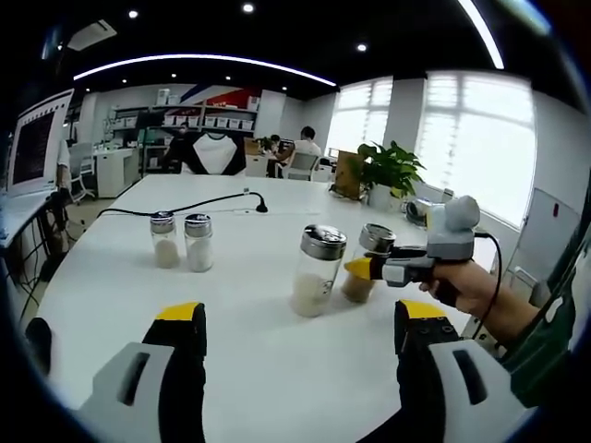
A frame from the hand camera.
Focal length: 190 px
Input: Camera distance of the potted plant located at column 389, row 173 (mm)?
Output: I'd estimate 863mm.
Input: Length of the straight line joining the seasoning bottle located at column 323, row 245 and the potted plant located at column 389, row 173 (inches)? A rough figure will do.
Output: I get 32in.
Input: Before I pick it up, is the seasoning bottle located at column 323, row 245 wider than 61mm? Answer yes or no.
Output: no
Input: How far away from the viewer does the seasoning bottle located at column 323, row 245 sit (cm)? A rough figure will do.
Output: Its depth is about 21cm.
